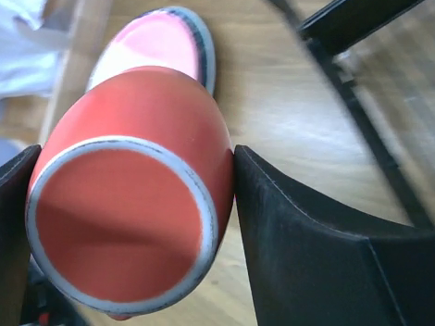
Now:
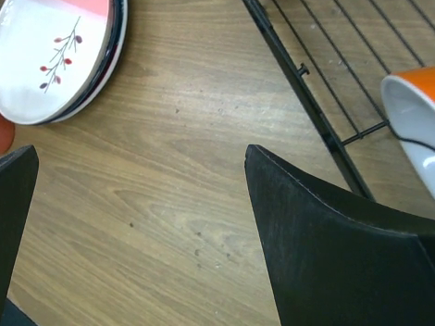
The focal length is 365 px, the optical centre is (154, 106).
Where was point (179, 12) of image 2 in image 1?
[264, 74]
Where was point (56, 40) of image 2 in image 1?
hidden
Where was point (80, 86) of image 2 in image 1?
hidden
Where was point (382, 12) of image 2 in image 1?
out of view
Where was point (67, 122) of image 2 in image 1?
hidden
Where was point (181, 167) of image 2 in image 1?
hidden
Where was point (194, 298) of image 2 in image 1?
out of view
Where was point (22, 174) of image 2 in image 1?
on the gripper
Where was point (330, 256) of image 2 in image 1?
on the gripper
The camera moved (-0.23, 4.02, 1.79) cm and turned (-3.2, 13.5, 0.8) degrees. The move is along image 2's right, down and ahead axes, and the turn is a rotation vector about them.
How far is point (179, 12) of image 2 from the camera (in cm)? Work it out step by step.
In image 1: (264, 74)
Lens distortion: small
Corrected for the turn = (264, 74) rotated by (3.2, -13.5, -0.8) degrees = (175, 54)
Parallax in y = 54 - 12 = 42 px
Pixels from centre = 54 - 106 = -52 px
Depth = (focal length * move down - pixels from centre * move ahead) / parallax = (365 * 4.02 - (-52) * 1.79) / 42 = (1467.3 - (-93.08)) / 42 = 1560.38 / 42 = 37.2 cm
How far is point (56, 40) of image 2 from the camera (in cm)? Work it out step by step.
In image 1: hidden, so can't triangulate
Estimated depth: about 40.9 cm
